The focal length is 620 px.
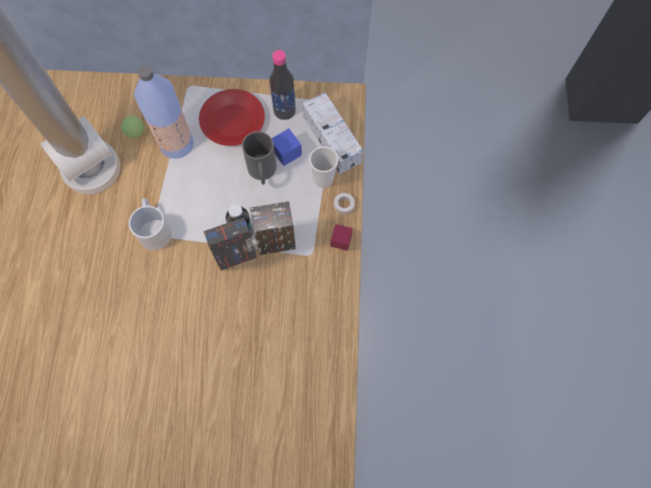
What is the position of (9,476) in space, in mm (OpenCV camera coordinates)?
(-678, 498, 1329)

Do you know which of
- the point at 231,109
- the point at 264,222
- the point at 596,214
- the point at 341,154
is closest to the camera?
the point at 264,222

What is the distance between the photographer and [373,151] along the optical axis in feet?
7.50

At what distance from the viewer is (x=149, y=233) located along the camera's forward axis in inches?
59.86

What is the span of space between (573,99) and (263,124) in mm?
1306

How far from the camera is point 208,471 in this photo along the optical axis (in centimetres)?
133.5

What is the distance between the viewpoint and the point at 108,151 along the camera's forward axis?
4.851ft

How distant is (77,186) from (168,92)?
36.0cm

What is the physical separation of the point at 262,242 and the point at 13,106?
802 mm

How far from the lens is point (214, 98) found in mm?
1640

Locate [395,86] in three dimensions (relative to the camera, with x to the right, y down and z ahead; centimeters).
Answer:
(27.1, -60.5, 238.5)

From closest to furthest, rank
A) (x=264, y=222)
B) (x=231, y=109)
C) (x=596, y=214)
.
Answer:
1. (x=264, y=222)
2. (x=231, y=109)
3. (x=596, y=214)

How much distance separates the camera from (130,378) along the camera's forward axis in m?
1.40

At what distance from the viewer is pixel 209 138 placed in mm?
1595

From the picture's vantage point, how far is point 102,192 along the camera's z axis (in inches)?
61.51

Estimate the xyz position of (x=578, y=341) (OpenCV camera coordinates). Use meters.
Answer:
(0.834, 0.321, 2.046)

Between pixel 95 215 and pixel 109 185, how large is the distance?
0.268ft

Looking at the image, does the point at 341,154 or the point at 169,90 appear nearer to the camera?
the point at 169,90

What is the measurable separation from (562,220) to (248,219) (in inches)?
49.91

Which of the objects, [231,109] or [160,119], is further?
[231,109]

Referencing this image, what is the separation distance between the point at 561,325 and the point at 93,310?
1.47m

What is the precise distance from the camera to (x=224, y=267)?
148.2 cm

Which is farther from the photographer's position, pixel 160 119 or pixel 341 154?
pixel 341 154
